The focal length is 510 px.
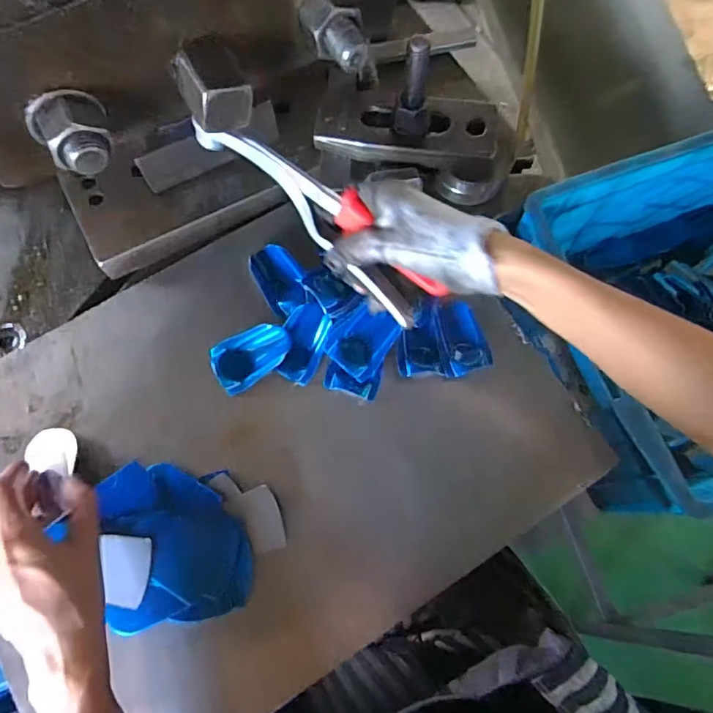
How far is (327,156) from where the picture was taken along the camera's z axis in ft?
1.512

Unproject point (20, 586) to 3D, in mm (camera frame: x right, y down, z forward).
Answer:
(-193, 132, 293)

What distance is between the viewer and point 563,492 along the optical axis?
47.7 centimetres

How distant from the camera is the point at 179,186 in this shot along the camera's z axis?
0.447 metres

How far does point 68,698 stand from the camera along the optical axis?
0.952ft

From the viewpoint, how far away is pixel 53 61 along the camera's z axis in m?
0.239

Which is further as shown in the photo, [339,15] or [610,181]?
[610,181]

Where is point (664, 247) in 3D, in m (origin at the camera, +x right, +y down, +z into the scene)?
(0.377, -0.133, 0.627)

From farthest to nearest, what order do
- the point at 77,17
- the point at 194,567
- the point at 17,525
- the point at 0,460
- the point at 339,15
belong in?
the point at 0,460 > the point at 194,567 > the point at 17,525 > the point at 339,15 > the point at 77,17

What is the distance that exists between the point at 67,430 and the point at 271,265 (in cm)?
21.1

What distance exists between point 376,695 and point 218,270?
1.315 feet

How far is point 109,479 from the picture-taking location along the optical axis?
388 millimetres

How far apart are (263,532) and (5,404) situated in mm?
238

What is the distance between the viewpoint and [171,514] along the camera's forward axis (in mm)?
380

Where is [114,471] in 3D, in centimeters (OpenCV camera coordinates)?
(-18.6, 8.9, 39.3)

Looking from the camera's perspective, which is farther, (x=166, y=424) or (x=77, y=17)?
(x=166, y=424)

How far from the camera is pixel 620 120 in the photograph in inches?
60.09

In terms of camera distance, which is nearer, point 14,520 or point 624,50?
point 14,520

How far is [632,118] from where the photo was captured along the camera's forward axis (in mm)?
1510

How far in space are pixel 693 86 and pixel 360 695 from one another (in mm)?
1668

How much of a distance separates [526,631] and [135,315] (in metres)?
0.459

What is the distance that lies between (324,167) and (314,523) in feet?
1.005

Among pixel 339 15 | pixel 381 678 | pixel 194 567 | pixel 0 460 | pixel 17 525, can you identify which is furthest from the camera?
pixel 381 678
